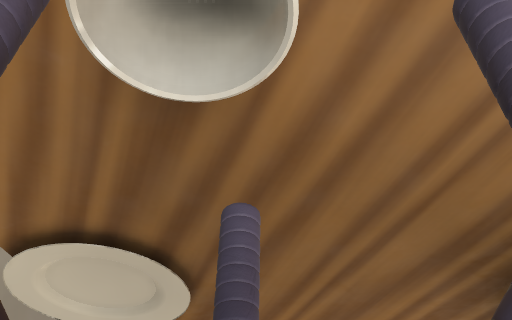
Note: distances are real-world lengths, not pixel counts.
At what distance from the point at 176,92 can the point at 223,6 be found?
0.238 ft

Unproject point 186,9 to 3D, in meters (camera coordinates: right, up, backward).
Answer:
(-0.038, 0.082, -0.261)

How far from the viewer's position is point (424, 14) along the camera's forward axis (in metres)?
0.286

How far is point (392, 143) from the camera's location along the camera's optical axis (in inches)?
14.47

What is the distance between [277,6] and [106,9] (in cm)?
7.6

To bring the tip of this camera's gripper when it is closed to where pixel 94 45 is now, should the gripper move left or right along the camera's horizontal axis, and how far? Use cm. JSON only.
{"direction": "left", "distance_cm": 6.6}

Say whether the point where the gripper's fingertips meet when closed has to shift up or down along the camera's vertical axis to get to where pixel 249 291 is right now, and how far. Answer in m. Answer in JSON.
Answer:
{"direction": "down", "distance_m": 0.060}

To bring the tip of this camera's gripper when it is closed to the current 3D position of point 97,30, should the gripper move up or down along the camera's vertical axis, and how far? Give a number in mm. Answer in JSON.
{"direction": "up", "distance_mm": 34}

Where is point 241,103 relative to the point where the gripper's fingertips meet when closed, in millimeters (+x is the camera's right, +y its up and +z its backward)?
(-9, 19, -212)

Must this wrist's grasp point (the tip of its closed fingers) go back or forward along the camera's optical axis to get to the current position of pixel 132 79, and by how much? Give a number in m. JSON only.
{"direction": "forward", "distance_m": 0.083}

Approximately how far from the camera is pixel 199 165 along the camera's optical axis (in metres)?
0.391

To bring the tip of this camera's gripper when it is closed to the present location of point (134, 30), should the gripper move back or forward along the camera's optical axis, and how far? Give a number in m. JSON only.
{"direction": "forward", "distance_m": 0.100}

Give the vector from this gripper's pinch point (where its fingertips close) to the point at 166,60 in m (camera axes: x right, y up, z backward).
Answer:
(-0.042, 0.027, -0.102)

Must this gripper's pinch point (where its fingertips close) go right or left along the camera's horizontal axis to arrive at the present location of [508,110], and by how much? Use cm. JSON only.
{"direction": "right", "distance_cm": 4.6}

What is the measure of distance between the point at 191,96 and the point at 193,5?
0.074 meters

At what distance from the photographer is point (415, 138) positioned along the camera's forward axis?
14.30 inches

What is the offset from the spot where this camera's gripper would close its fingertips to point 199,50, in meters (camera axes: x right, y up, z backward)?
(-0.027, 0.034, -0.112)

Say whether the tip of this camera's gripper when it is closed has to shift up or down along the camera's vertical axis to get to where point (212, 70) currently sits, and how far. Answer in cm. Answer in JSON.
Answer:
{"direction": "up", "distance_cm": 2.2}

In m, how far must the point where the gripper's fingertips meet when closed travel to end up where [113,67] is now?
0.101

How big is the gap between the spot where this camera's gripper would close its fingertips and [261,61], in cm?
8.7
